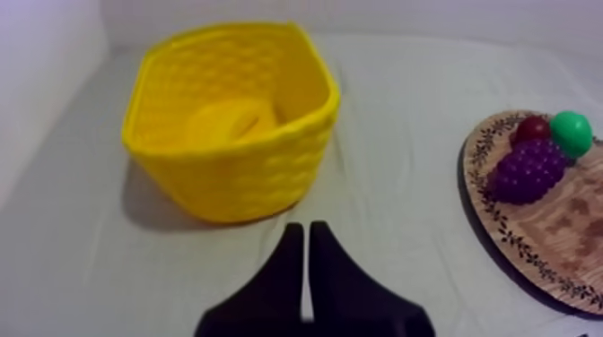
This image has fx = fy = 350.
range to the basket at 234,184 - 28.7 cm
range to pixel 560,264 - 27.6 cm
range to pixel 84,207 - 38.9 cm
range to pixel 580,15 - 59.1 cm
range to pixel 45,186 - 41.7 cm
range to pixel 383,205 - 36.6 cm
